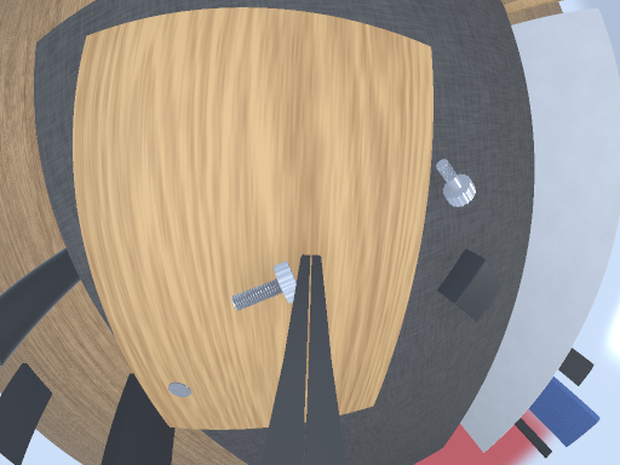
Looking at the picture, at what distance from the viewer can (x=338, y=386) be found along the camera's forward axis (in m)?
0.242

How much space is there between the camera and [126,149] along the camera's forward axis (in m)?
0.126

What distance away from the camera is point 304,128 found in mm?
153

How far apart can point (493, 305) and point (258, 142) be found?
382 millimetres

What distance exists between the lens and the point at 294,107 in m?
0.147

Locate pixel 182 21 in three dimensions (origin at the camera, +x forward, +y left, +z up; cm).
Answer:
(10.6, 8.9, 14.8)

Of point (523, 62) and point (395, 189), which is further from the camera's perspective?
point (523, 62)

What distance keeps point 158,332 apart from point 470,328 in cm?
38.9

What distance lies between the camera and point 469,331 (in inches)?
11.14

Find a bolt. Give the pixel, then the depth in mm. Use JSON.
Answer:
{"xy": [269, 288], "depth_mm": 163}

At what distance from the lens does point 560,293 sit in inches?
11.45

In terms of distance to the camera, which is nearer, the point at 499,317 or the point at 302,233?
the point at 302,233

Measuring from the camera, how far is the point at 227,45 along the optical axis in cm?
12.2

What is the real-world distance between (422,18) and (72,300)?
1594 millimetres

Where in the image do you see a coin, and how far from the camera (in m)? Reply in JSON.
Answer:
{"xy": [179, 389], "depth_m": 0.192}

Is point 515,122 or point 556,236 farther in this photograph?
point 556,236

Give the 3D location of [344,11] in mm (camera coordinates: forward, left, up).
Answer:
(129, -26, 169)

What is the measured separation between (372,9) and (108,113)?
0.216m

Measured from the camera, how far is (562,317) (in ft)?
0.923

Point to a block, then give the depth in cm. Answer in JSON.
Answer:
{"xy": [471, 285], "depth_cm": 20.0}
